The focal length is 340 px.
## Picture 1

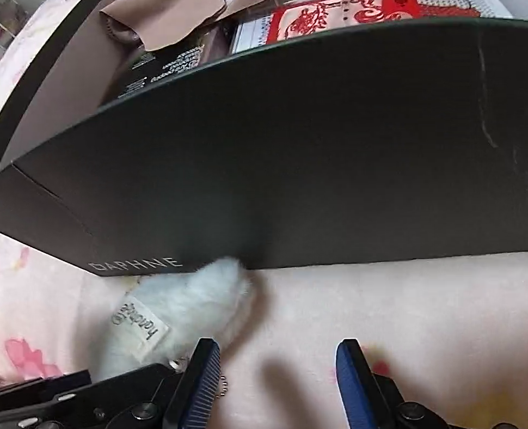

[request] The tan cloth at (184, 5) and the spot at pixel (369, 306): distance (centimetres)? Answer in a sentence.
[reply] distance from the tan cloth at (184, 5) to the spot at pixel (369, 306) is roughly 23.6 centimeters
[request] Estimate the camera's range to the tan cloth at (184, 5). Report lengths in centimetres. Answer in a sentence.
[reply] In camera coordinates, the tan cloth at (184, 5) has a depth of 21.2 centimeters.
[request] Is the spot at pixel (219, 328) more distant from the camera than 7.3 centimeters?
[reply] Yes.
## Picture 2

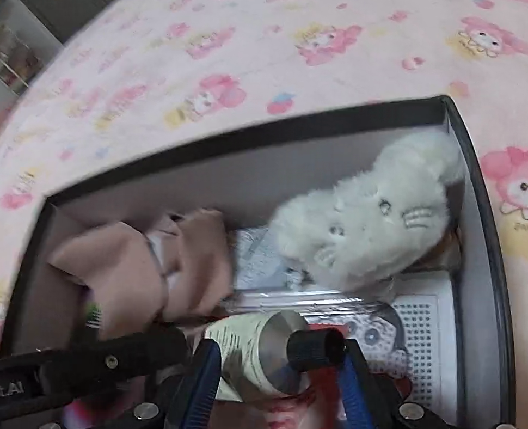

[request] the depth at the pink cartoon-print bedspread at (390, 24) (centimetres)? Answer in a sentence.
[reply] The distance from the camera to the pink cartoon-print bedspread at (390, 24) comes out to 31.8 centimeters.
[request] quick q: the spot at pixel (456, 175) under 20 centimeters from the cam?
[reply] Yes.
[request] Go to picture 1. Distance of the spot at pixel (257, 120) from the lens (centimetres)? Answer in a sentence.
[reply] The distance between the lens and the spot at pixel (257, 120) is 7.2 centimeters.
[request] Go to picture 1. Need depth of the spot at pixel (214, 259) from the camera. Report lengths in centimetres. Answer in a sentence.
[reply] The camera sees the spot at pixel (214, 259) at a depth of 14.9 centimeters.
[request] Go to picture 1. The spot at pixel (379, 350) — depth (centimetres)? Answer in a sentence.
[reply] From where the picture was taken, the spot at pixel (379, 350) is about 12.1 centimeters away.
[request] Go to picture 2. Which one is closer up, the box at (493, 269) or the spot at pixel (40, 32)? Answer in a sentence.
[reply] For the box at (493, 269) versus the spot at pixel (40, 32), closer to the camera is the box at (493, 269).
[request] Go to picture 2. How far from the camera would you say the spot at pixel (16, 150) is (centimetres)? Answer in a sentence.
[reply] The camera is separated from the spot at pixel (16, 150) by 52.3 centimeters.
